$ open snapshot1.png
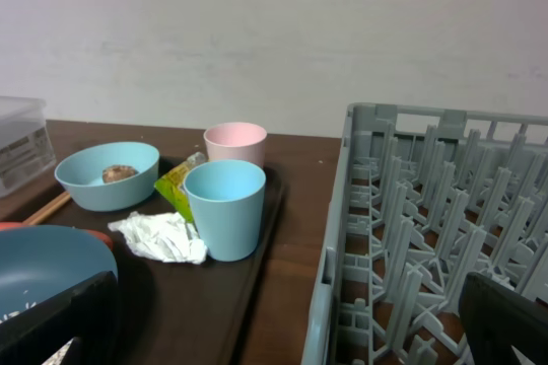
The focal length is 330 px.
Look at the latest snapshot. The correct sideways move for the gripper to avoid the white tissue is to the right.
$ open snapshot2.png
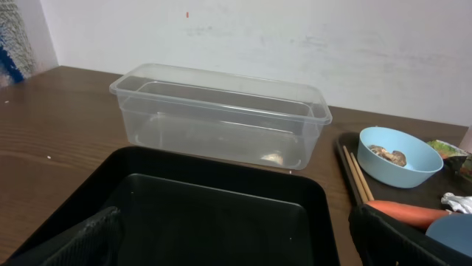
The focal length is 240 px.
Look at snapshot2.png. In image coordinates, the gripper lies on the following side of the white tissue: left.
